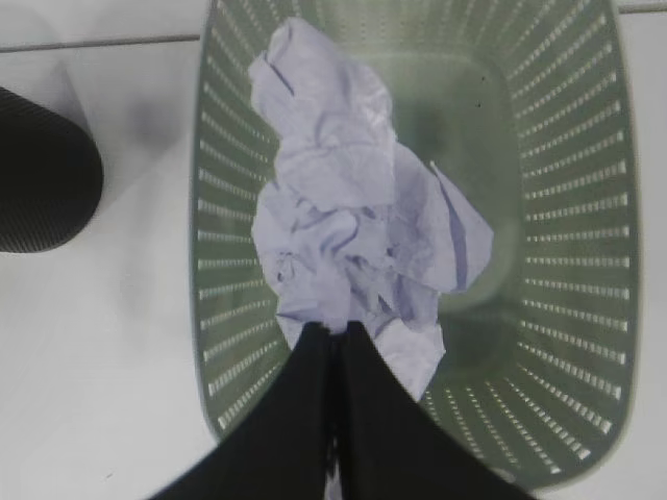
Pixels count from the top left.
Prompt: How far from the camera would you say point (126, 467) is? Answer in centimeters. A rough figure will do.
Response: 27 cm.

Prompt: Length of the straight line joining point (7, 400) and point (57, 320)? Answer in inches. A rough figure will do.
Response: It's about 2 in.

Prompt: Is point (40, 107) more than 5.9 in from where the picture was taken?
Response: yes

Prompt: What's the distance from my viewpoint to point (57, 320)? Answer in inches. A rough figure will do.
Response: I'd estimate 11 in.

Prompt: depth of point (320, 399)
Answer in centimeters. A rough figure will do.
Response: It's 8 cm away.

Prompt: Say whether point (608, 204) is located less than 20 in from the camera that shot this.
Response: yes

